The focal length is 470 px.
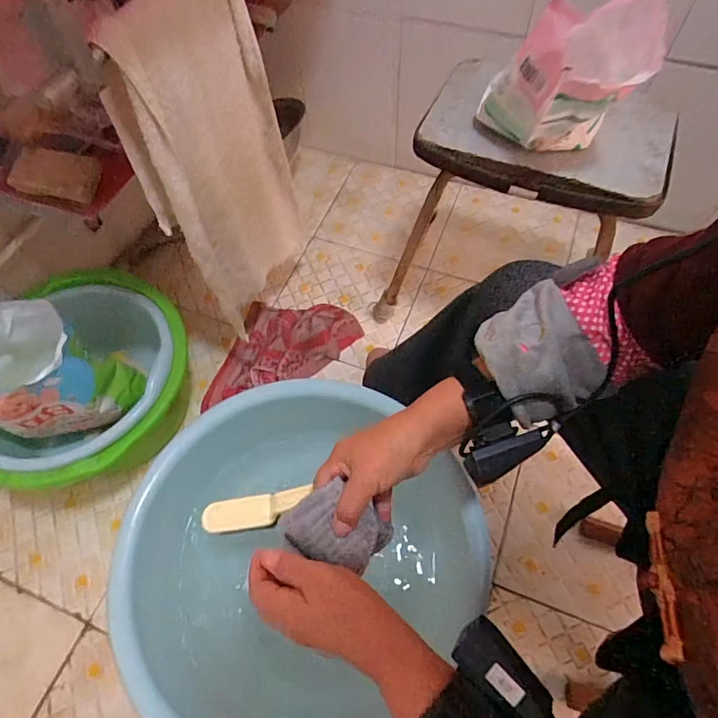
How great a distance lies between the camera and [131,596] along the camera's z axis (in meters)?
0.531

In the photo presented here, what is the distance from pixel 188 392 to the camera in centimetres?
94.2

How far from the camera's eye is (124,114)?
1.633 feet

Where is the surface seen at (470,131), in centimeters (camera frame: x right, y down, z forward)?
(15.7, -31.9, 66.1)

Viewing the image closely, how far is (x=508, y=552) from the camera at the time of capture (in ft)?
2.595

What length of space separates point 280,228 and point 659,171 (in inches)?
22.33

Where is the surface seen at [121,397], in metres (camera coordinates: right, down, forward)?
(-0.406, 0.065, 0.805)

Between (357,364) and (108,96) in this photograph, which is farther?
(357,364)

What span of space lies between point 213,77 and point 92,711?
91.5 cm

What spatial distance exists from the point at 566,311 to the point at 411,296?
0.680m

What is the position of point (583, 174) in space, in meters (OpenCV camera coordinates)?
(0.295, -0.243, 0.618)

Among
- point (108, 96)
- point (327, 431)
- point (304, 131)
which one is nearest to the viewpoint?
point (108, 96)

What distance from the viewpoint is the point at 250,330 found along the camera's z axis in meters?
1.011

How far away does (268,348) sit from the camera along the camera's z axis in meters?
0.950

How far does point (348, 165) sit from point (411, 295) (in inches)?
18.76

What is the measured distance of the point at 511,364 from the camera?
39.5 centimetres

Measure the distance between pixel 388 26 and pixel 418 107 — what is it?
231mm

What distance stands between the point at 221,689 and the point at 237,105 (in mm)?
742

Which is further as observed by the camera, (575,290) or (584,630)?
(584,630)

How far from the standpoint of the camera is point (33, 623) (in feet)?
2.498

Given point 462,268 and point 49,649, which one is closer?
point 49,649

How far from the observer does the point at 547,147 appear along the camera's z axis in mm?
616

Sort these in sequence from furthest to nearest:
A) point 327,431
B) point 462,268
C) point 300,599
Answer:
point 462,268
point 327,431
point 300,599
